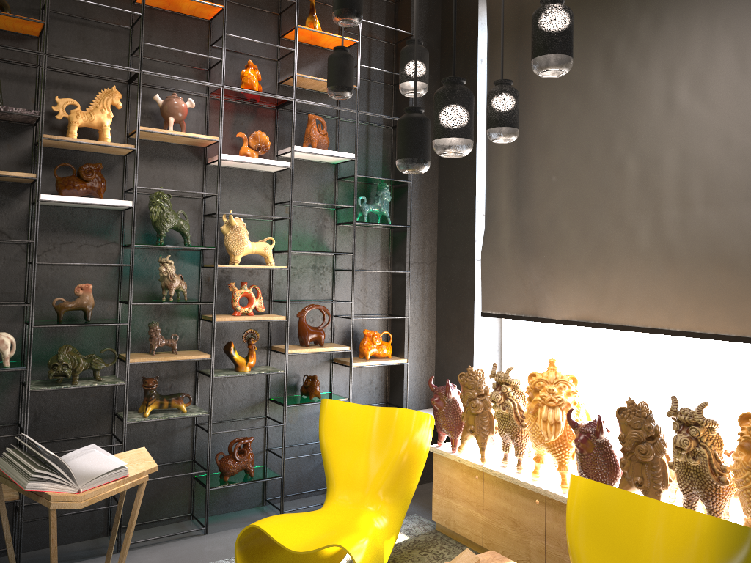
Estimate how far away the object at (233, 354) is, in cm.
419.9
